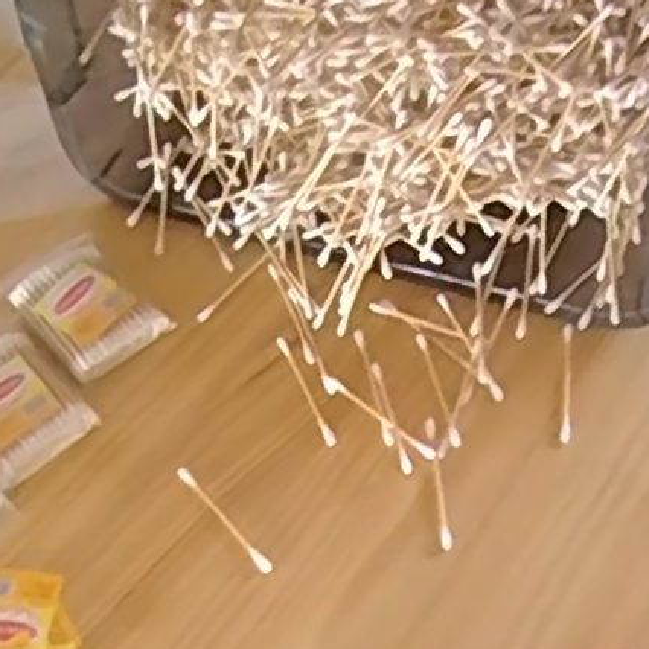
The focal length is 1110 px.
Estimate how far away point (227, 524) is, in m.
0.541
